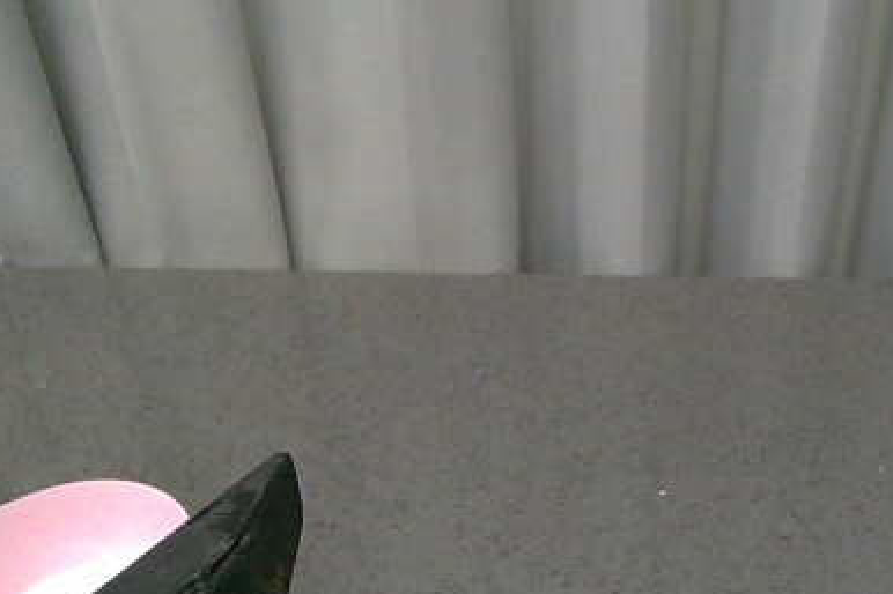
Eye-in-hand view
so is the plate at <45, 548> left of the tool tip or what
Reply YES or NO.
YES
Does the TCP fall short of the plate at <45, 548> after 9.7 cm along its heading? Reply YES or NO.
YES
